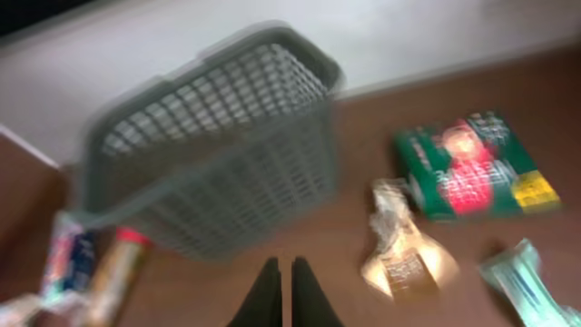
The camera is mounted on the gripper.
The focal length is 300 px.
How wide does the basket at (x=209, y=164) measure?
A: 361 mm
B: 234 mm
A
